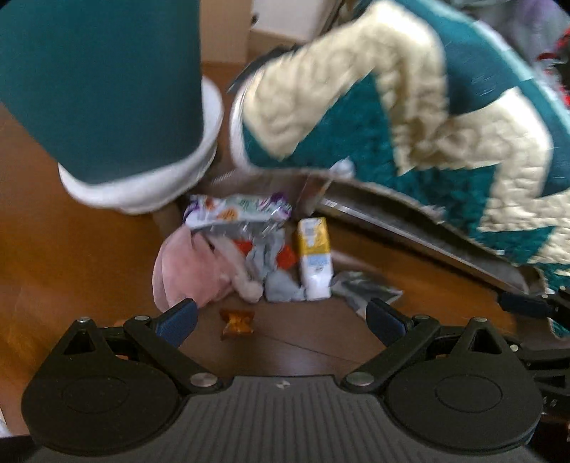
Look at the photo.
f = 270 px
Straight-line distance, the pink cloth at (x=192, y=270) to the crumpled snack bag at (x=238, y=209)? Approximately 12.2 centimetres.
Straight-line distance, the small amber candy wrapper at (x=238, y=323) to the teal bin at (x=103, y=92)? Approximately 35.6 centimetres.
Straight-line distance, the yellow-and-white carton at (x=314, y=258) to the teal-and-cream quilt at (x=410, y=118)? Approximately 27.5 centimetres.
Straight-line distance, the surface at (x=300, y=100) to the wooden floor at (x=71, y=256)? Approximately 50.6 centimetres.
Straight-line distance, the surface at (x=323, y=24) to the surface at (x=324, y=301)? Approximately 68.1 centimetres.
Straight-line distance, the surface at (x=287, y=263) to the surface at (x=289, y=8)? Approximately 64.8 centimetres.
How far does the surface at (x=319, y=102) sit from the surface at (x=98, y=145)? Approximately 21.6 centimetres.
